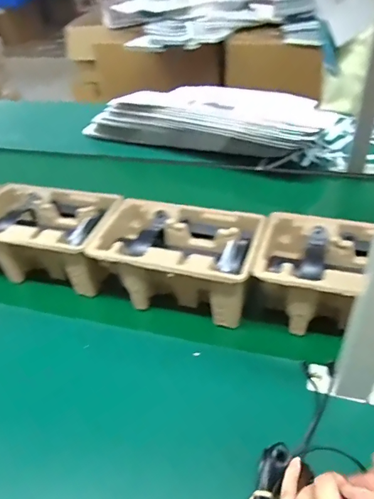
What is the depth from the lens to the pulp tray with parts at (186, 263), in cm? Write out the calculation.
Edge pixels: (87, 246), (248, 278)
Actual size across the line of sight: about 24.5 cm
Apparent size = sqrt((248 - 87)^2 + (278 - 246)^2) = 164 px
Focal length: about 430 px
Depth = focal length * actual size / apparent size = 430 * 24.5 / 164 = 64.2 cm
